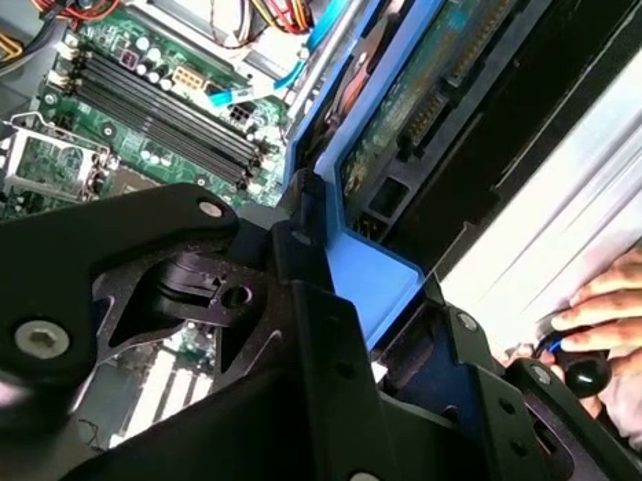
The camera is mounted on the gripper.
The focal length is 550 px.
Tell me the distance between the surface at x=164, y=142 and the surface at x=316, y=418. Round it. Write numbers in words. Thirty-six centimetres.
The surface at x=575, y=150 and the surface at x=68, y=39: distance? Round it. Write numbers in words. Thirty-seven centimetres.
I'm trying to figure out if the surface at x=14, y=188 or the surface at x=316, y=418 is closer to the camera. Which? The surface at x=316, y=418.
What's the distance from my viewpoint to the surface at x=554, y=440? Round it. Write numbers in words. Eleven centimetres.
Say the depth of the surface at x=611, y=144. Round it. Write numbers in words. Forty-one centimetres.
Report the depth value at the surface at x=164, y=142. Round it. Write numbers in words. Forty centimetres.
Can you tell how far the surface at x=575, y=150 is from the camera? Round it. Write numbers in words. Forty-two centimetres.
